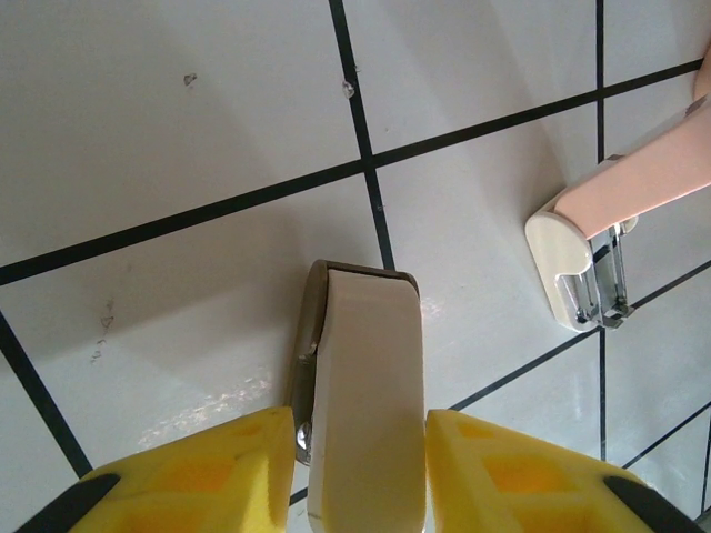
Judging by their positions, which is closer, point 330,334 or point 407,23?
point 330,334

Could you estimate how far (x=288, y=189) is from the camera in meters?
0.120

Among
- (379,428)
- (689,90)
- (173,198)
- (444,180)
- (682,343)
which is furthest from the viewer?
(682,343)

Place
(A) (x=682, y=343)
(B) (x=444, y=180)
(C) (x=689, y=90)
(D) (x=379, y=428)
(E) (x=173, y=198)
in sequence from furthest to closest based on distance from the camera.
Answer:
(A) (x=682, y=343)
(C) (x=689, y=90)
(B) (x=444, y=180)
(E) (x=173, y=198)
(D) (x=379, y=428)

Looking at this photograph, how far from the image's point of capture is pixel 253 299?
12.4cm

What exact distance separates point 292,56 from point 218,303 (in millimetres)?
68

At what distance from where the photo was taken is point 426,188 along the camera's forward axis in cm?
14.0

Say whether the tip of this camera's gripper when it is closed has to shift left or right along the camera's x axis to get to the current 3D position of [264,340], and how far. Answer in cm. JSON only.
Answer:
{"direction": "left", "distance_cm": 2.7}

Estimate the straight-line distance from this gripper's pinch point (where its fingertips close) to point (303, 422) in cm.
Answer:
3.5

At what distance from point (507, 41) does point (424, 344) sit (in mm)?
103

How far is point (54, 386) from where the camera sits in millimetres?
107

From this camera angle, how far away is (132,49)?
0.097 metres

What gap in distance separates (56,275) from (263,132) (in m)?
0.060

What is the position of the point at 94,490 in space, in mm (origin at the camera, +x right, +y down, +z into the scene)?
(-36, 31, 60)

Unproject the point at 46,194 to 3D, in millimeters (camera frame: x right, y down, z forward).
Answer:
(-68, -16, 97)

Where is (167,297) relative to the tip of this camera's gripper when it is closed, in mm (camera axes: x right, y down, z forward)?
(-50, -27, 20)

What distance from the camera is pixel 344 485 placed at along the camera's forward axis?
8.3 centimetres

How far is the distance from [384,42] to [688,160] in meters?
0.081

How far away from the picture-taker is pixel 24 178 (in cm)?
9.4

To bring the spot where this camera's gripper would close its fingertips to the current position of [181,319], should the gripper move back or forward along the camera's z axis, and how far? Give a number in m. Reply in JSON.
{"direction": "forward", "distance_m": 0.023}

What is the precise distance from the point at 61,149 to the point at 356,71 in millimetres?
75

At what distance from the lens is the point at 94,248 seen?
104 millimetres

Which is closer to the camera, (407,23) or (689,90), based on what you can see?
(407,23)

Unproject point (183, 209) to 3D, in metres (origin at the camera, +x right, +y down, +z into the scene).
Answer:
(-0.043, -0.015, 0.110)

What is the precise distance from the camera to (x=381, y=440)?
0.087 metres

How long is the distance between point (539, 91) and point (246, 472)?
0.484ft

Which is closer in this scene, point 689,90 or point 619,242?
point 619,242
